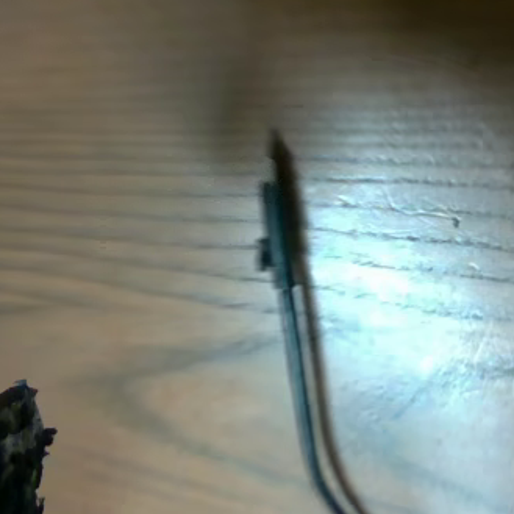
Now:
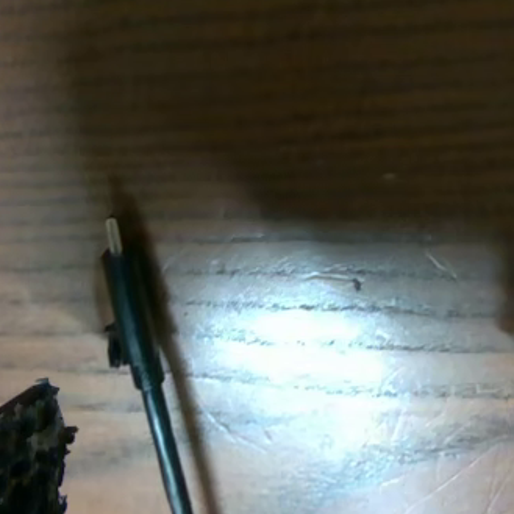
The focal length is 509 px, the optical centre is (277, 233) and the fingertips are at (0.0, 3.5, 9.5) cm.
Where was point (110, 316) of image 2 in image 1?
[262, 231]
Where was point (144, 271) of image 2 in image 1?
[288, 200]
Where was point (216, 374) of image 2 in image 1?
[335, 288]
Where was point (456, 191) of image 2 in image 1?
out of view
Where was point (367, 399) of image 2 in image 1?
[457, 319]
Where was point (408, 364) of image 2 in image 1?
[494, 293]
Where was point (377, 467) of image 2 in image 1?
[460, 379]
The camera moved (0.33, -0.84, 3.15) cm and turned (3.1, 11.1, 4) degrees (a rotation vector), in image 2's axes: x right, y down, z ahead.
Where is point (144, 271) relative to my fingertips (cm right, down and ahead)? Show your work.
In image 1: (288, 200)
Lens distortion: small
Corrected for the turn = (288, 200) rotated by (-3.1, -11.1, -4) degrees = (187, 230)
Shift in x = 187 − 144 = 43 px
Pixels from centre = 187 − 277 = -90 px
Depth = (focal length × move right − pixels from centre × move ahead) ÷ shift = (509 × 0.33 − (-90) × 3.15) ÷ 43 = (167.97 − (-283.5)) ÷ 43 = 451.47 ÷ 43 = 10.5 cm
Right of the camera = (x − centre x) × depth ÷ focal length = (144 − 277) × 10.5 ÷ 509 = -2.7 cm
Down from the camera = (y − centre y) × depth ÷ focal length = (271 − 233) × 10.5 ÷ 509 = 0.8 cm
From the fingertips = (right, down, depth) − fingertips = (-2.7, 0.8, 10.5) − (0.0, 3.5, 9.5) = (-2.7, -2.7, 1.0) cm
Between the fingers? no
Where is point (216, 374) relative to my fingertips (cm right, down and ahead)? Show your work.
In image 1: (335, 288)
Lens distortion: small
Corrected for the turn = (335, 288) rotated by (-3.1, -11.1, -4) degrees = (241, 315)
Shift in y = 315 − 374 = -59 px
Pixels from centre = 315 − 233 = 82 px
Depth = (focal length × move down − pixels from centre × move ahead) ÷ shift = (509 × (-0.84) − 82 × 3.15) ÷ (-59) = (-427.56 − 258.3) ÷ (-59) = -685.86 ÷ (-59) = 11.6 cm
Right of the camera = (x − centre x) × depth ÷ focal length = (216 − 277) × 11.6 ÷ 509 = -1.4 cm
Down from the camera = (y − centre y) × depth ÷ focal length = (374 − 233) × 11.6 ÷ 509 = 3.2 cm
From the fingertips = (right, down, depth) − fingertips = (-1.4, 3.2, 11.6) − (0.0, 3.5, 9.5) = (-1.4, -0.3, 2.1) cm
Between the fingers? no
